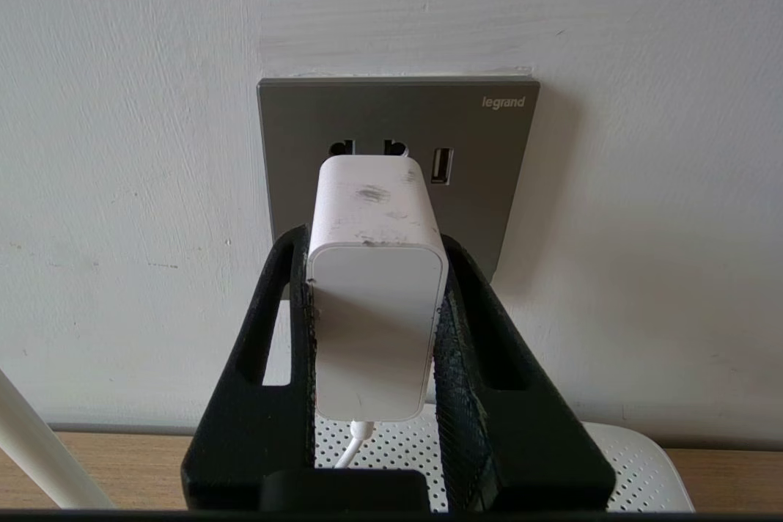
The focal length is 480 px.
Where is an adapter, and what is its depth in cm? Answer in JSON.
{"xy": [375, 288], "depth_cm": 10.3}
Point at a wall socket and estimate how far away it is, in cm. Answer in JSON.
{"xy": [487, 162], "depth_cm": 15.2}
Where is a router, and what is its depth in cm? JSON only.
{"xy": [634, 464], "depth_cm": 20.6}
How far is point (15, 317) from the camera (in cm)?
21.7
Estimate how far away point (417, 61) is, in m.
0.14
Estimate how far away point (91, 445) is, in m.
0.25
